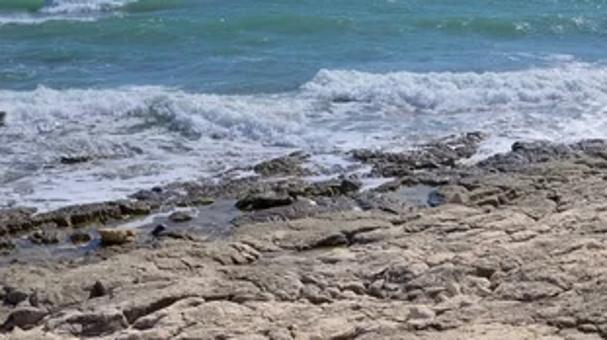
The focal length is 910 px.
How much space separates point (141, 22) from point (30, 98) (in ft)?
51.2

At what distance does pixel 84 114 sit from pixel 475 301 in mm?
12624

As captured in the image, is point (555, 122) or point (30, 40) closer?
point (555, 122)

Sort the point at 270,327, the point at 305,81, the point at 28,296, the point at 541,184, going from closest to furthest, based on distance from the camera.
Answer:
the point at 270,327 < the point at 28,296 < the point at 541,184 < the point at 305,81

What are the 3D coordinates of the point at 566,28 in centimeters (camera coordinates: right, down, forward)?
(1040, -558, 3544)

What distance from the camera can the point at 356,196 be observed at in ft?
38.3

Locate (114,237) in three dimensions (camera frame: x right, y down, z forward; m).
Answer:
(-2.12, 0.75, 10.24)

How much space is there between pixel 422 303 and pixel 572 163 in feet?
19.9

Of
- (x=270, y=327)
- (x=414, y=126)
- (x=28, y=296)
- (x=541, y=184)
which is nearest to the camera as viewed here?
(x=270, y=327)

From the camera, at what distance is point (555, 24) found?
118 ft

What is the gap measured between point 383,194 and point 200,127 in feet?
18.2

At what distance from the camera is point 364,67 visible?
24.2m

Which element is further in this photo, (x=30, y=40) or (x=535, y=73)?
(x=30, y=40)

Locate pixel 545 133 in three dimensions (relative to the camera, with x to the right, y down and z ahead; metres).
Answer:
(4.33, -0.65, 16.10)

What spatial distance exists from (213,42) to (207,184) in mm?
17625

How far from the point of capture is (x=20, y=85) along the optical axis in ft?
71.5

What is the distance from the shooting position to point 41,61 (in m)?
25.6

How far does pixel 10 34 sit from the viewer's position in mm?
32159

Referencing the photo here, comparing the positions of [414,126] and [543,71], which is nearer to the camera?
[414,126]

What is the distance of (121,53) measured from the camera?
27.0 meters

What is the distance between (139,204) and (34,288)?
3.27 metres

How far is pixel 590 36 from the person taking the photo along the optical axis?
3347 centimetres

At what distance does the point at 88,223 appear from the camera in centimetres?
1103
